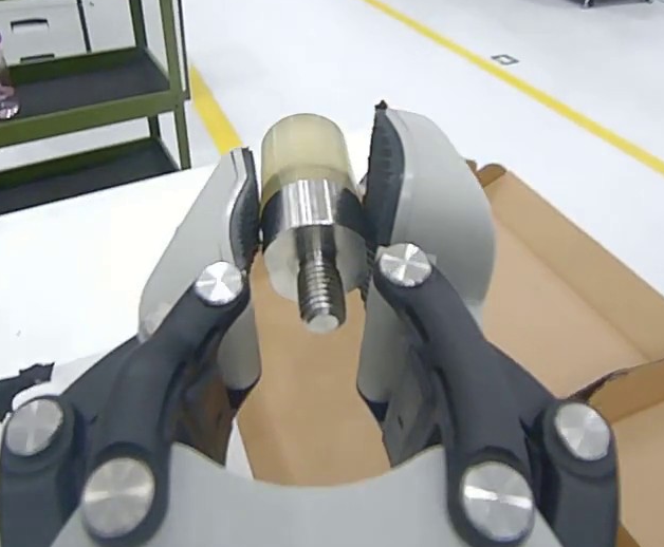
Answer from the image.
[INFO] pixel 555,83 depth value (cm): 213.9
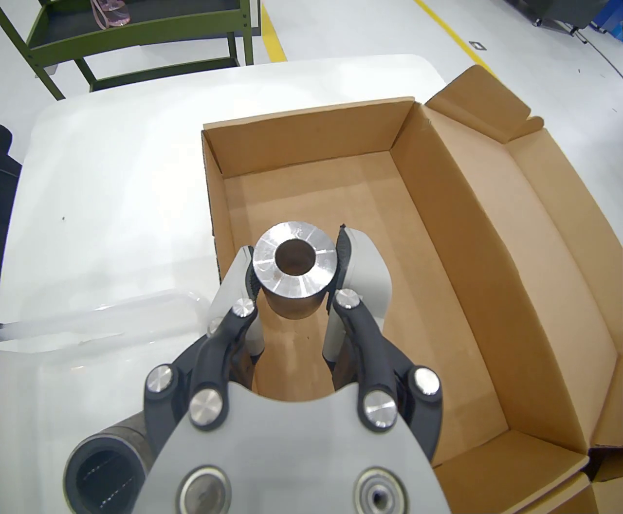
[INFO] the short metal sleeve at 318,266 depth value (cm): 10.7
